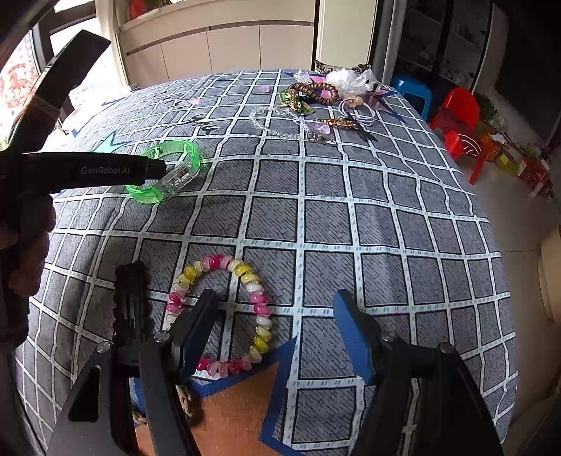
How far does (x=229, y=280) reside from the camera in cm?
12.9

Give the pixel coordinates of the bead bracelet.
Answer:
(259, 301)

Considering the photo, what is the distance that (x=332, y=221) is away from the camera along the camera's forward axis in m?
0.151

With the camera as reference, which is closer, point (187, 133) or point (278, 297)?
point (278, 297)

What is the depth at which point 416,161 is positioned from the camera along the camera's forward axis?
201 mm

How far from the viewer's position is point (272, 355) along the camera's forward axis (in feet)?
0.350

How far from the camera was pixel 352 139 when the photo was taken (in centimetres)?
20.8

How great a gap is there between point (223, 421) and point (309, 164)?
0.202m

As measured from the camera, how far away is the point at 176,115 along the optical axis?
0.245 m

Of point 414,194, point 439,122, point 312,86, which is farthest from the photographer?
point 439,122

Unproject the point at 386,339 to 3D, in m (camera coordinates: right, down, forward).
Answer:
(0.042, 0.038, 0.068)

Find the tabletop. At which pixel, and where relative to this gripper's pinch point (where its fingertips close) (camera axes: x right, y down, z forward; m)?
[385, 218], offset (0.087, -0.054, 0.025)

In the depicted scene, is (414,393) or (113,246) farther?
(113,246)

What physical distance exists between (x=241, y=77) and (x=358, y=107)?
228 millimetres

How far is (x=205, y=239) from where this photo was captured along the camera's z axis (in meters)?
0.143

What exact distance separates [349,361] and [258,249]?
0.294 ft

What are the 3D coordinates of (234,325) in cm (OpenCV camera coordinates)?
(-2.3, 4.9, 11.6)

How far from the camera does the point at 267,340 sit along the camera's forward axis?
0.109 meters

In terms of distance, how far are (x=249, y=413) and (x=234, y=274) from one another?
0.085m
